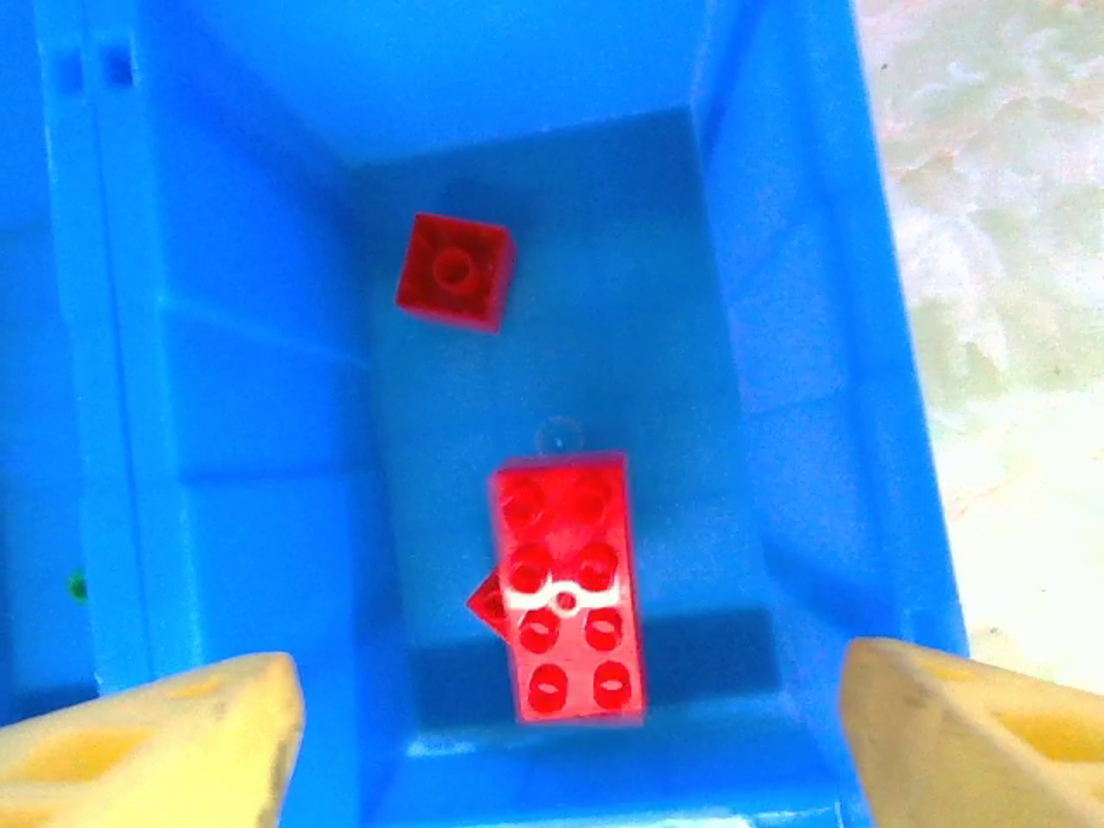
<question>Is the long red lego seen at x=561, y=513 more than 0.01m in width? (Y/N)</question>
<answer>Y</answer>
